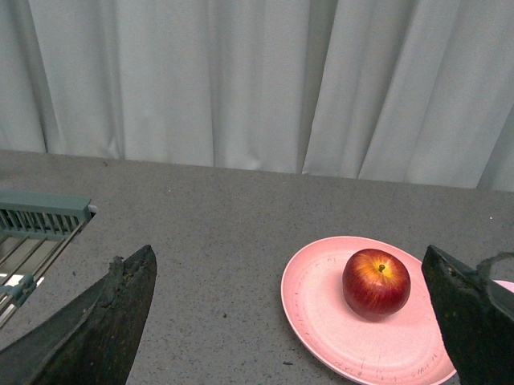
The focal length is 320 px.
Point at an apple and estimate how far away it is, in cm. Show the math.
Location: (377, 282)
Endpoints: (376, 249), (376, 321)
Span in the image = 321 - 249 = 72 px
Actual span: about 8.6 cm
Depth = focal length * actual span / span in the image = 320 * 8.6 / 72 = 38.2 cm
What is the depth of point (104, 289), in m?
0.076
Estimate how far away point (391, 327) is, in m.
0.394
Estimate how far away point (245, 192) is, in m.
0.658
